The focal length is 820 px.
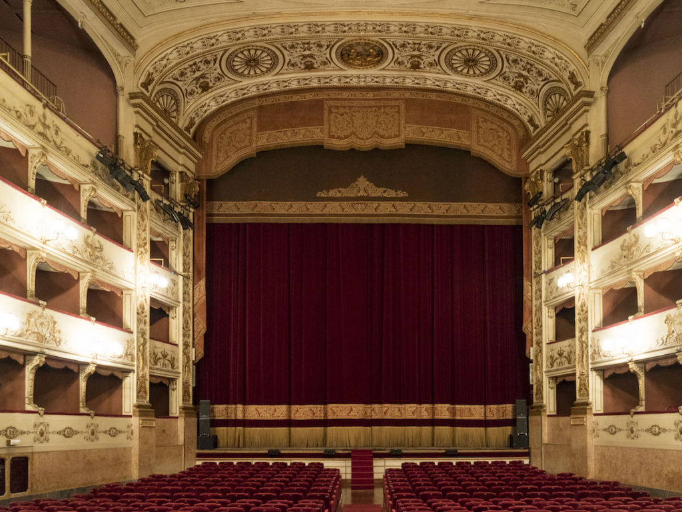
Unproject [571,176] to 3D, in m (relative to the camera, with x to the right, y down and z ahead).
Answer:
(5.86, -2.01, 20.73)

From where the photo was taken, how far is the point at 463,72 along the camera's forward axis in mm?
21266

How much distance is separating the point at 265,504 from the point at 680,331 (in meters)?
8.05

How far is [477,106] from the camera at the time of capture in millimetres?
22922

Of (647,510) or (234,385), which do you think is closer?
(647,510)

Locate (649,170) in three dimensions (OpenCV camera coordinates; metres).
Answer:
(5.67, -1.58, 14.98)

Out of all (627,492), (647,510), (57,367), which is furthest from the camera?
(57,367)

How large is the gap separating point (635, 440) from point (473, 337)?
808 cm

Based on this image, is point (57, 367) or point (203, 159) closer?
point (57, 367)

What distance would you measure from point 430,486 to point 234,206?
1282 cm

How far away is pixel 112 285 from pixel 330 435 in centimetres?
819

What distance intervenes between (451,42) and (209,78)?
6199 mm

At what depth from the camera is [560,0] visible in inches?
669

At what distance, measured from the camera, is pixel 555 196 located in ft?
65.2

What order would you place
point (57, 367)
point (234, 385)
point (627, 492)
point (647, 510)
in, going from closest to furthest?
point (647, 510) → point (627, 492) → point (57, 367) → point (234, 385)

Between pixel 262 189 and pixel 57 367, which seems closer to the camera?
pixel 57 367

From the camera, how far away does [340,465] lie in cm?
2028

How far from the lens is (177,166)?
21188mm

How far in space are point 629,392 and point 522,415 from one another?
15.4ft

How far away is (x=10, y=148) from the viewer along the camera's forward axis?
1396cm

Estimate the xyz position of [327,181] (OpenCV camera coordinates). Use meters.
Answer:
(-0.39, -2.12, 23.22)

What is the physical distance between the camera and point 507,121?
902 inches

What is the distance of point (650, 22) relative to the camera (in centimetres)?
1639
